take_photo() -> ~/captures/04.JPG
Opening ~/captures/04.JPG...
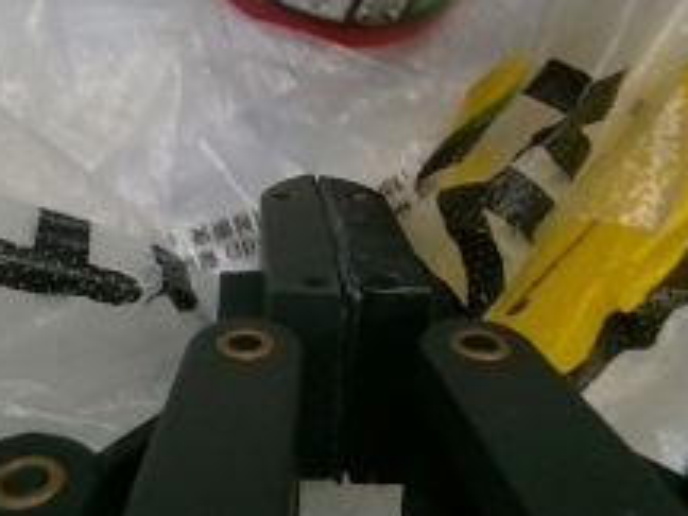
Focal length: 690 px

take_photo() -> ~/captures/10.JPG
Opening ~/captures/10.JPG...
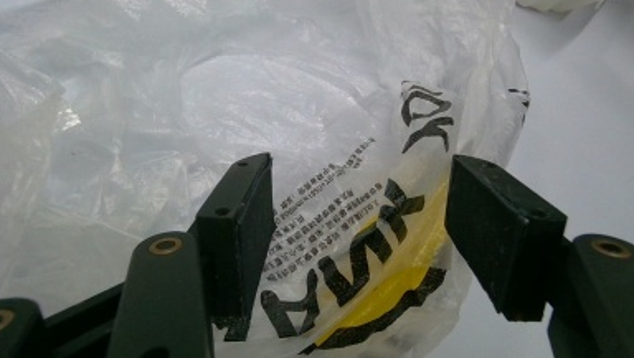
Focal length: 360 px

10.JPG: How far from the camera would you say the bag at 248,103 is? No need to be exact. 0.19 meters
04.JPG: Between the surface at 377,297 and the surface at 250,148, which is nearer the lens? the surface at 377,297
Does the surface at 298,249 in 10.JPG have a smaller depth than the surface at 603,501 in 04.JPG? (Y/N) N
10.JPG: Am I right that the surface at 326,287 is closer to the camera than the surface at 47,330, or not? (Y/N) N
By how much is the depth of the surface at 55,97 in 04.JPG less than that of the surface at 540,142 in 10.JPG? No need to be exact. 0.12 meters
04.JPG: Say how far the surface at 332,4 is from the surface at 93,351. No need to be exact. 0.07 meters
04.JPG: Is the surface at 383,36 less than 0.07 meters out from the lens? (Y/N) N
